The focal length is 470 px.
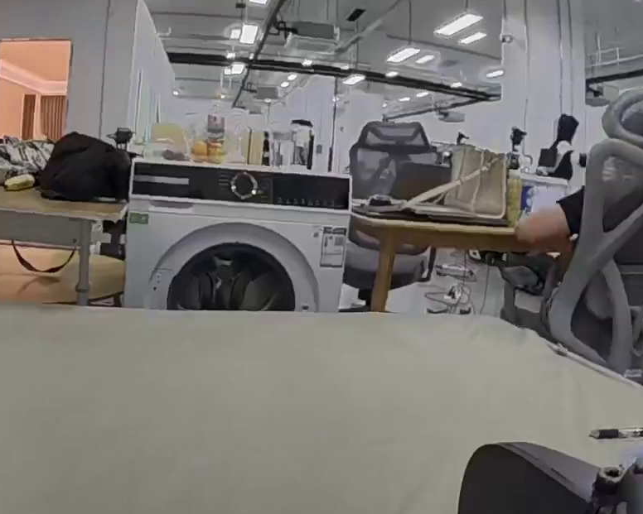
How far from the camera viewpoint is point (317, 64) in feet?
25.900

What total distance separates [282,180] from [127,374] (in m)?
0.748

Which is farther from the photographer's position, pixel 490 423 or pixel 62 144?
pixel 62 144

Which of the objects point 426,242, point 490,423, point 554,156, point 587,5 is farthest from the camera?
point 587,5

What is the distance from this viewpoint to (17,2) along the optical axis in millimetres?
4659

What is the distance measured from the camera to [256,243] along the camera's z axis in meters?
1.216

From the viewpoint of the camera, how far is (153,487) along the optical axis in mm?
360

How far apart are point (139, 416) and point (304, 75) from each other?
8.161 metres

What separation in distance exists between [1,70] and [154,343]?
6.432m

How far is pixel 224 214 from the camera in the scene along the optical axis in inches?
46.11

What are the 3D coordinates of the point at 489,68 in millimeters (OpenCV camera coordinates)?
(3359, -3440, 8320)

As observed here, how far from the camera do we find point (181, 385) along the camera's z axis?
1.853ft

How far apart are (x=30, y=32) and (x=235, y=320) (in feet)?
20.066

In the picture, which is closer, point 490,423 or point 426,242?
point 490,423

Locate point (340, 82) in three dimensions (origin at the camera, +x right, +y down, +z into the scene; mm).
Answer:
(439, -3045, 8002)

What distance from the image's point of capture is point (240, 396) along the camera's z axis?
22.29 inches

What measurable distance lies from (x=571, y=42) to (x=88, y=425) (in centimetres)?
727.4

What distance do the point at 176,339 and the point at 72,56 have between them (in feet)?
19.349

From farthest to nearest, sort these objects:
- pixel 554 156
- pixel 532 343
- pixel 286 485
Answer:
pixel 554 156 > pixel 532 343 > pixel 286 485

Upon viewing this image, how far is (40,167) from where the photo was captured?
1161mm

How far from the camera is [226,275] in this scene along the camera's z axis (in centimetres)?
126.3

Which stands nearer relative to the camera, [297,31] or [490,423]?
[490,423]

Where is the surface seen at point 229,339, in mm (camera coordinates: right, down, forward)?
(-148, 138, 759)
